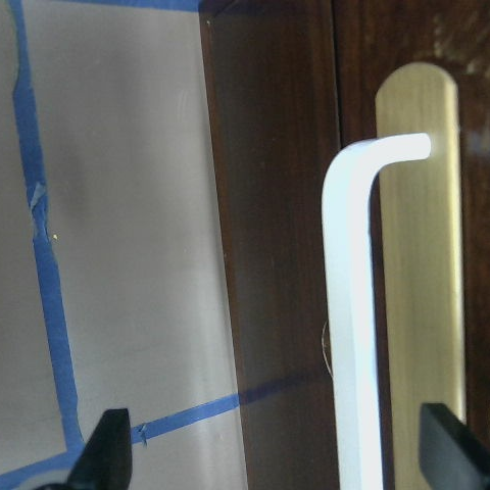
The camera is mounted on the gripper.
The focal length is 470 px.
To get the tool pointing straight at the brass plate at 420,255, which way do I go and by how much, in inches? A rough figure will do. right by 2 and up by 2
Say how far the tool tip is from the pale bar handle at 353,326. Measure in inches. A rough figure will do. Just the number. 2
